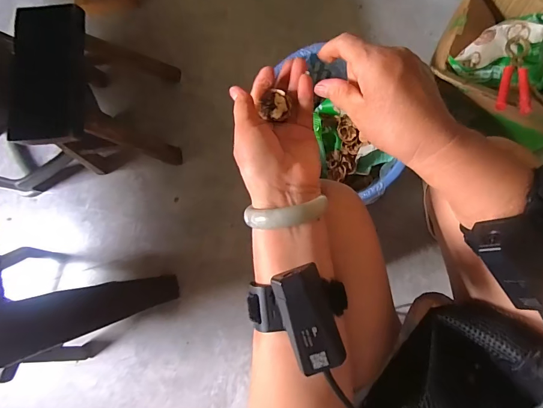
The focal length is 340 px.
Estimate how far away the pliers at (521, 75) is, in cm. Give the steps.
Edge pixels: (516, 36), (504, 110)
Physical size across the line of sight: about 11.2 cm
Apparent size = sqrt((516 - 504)^2 + (110 - 36)^2) = 75 px
Distance = focal length * physical size / apparent size = 340 * 11.2 / 75 = 50.8 cm
